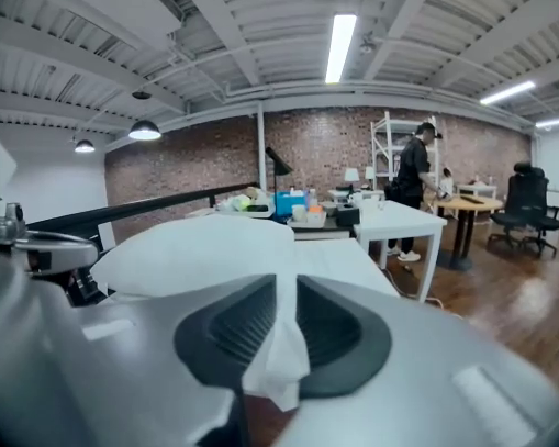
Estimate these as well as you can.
**Question:** Say whether the surface at (x=172, y=78) is located less than 1.1 m from the camera that shot this.
(a) Yes
(b) No
**Answer:** (b) No

**Question:** Find the distance between the surface at (x=278, y=114) and the camera.
(a) 2.8 m
(b) 4.9 m
**Answer:** (a) 2.8 m

**Question:** the depth at the surface at (x=405, y=142)?
(a) 2.4 m
(b) 1.5 m
**Answer:** (a) 2.4 m

**Question:** Which is closest to the camera between the surface at (x=375, y=68) and the surface at (x=309, y=90)?
(a) the surface at (x=375, y=68)
(b) the surface at (x=309, y=90)
**Answer:** (a) the surface at (x=375, y=68)

